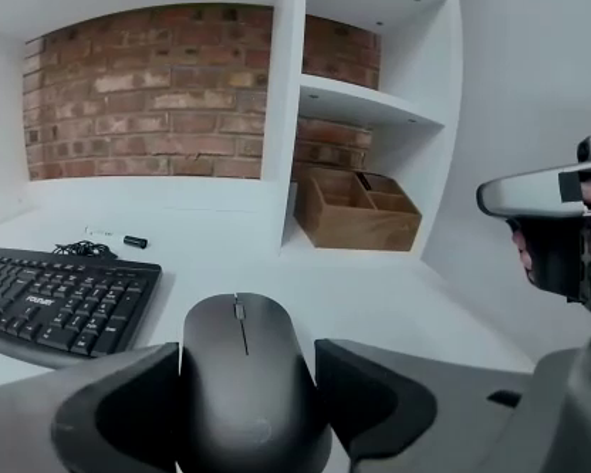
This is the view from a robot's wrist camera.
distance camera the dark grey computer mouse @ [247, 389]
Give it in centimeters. 7.2 centimeters
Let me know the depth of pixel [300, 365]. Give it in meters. 0.094 meters
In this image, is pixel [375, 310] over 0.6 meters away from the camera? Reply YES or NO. NO
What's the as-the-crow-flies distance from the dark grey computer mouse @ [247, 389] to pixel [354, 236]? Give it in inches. 12.5 inches
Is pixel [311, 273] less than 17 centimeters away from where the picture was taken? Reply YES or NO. NO
